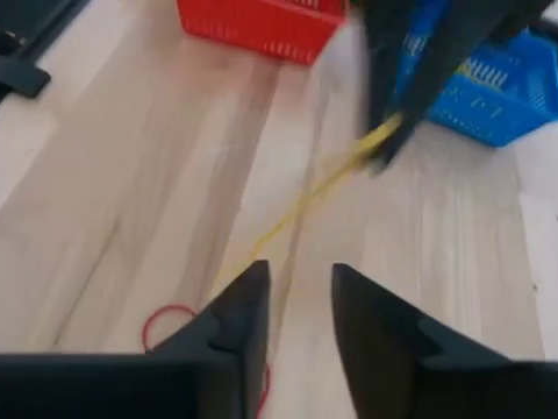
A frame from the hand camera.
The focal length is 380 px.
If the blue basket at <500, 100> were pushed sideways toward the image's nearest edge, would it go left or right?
right
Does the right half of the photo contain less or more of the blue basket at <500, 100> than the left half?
more
